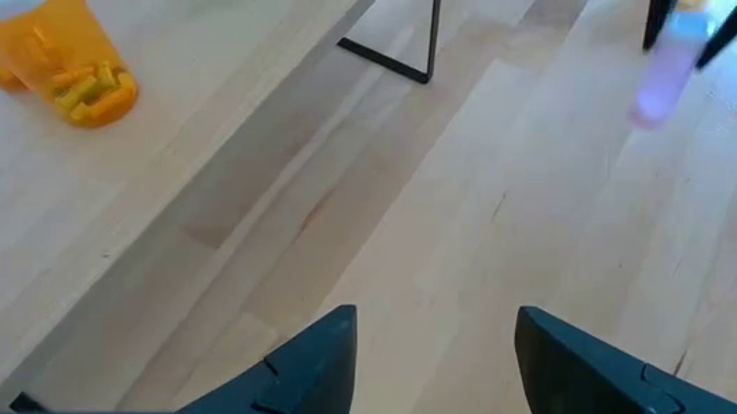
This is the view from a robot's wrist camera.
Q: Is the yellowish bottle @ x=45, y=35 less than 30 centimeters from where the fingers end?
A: yes
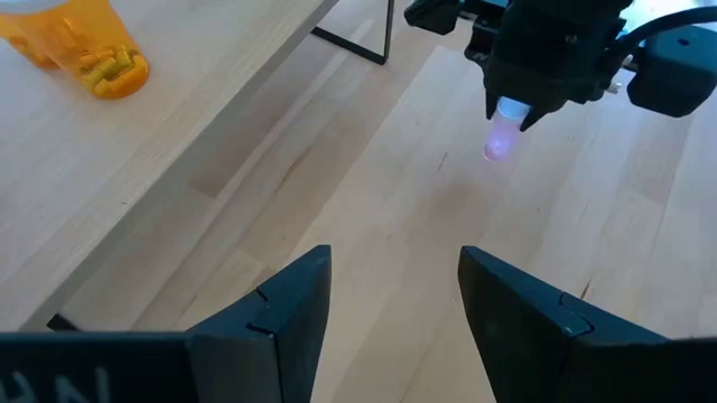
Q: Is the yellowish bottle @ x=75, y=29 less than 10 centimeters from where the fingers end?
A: no
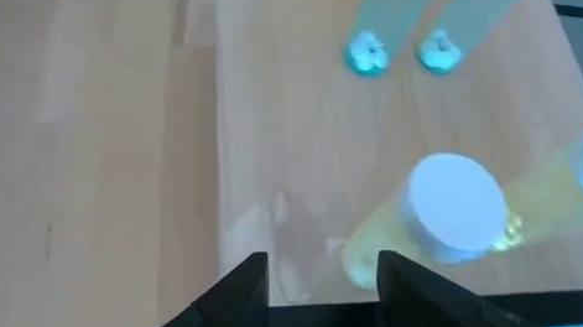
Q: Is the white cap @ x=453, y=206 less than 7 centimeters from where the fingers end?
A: yes
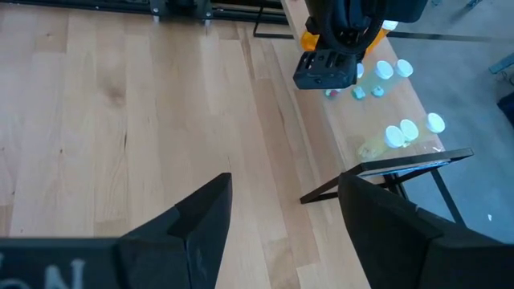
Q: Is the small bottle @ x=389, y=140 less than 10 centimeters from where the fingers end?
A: no
